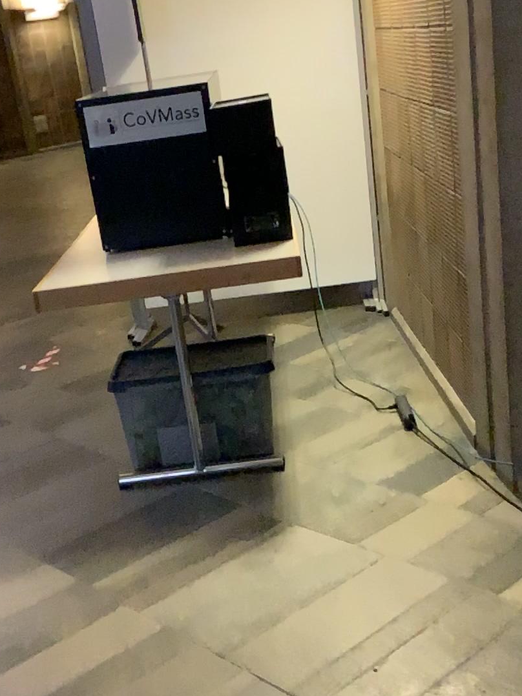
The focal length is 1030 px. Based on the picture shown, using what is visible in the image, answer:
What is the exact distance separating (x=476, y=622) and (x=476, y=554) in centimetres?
33

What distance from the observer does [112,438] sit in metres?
3.95

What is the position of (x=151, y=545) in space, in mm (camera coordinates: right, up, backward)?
(-327, -590, -3045)

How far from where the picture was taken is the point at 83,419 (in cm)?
420

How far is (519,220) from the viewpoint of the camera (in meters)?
2.89

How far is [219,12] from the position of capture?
491 centimetres

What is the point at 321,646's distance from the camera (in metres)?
2.42

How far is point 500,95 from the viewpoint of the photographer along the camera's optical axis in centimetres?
279

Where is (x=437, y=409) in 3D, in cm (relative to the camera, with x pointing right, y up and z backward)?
(65, -23, -381)

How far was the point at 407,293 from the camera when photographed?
14.9 feet

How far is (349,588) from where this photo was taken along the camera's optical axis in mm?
2668

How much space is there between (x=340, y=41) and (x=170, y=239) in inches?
75.0

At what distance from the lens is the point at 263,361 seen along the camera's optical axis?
3.61 metres

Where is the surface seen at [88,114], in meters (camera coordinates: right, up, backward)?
(-0.59, 0.79, -3.54)
